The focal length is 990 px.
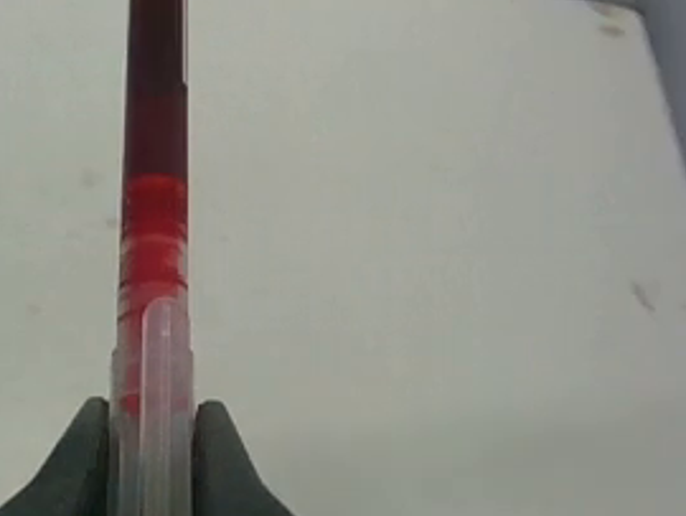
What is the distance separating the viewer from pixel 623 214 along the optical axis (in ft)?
2.566

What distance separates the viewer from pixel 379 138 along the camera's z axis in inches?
25.92

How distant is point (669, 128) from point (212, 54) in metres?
0.423

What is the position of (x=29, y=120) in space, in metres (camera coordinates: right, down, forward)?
(-0.167, -0.073, 0.514)

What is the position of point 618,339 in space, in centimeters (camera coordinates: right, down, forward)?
(19.4, 5.9, 73.7)

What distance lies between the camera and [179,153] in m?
0.145

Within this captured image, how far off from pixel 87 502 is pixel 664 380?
2.300 ft

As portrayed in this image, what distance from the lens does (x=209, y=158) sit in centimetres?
57.5

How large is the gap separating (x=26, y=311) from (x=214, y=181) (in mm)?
142

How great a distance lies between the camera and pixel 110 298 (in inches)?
20.13

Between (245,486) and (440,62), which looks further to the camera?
(440,62)

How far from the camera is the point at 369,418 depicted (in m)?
0.588

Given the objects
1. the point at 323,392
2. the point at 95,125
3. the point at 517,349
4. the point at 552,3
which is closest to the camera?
the point at 95,125

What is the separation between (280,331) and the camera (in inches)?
22.41

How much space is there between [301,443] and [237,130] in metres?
0.188

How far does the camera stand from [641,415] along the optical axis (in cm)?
72.8

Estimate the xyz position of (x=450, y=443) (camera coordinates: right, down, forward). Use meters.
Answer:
(0.065, 0.114, 0.618)

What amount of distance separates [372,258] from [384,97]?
116 millimetres

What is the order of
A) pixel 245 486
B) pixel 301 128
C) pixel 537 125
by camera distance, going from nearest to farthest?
1. pixel 245 486
2. pixel 301 128
3. pixel 537 125

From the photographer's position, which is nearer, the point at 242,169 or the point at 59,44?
the point at 59,44

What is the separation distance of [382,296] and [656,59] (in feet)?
1.327

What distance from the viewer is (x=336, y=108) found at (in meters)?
0.645
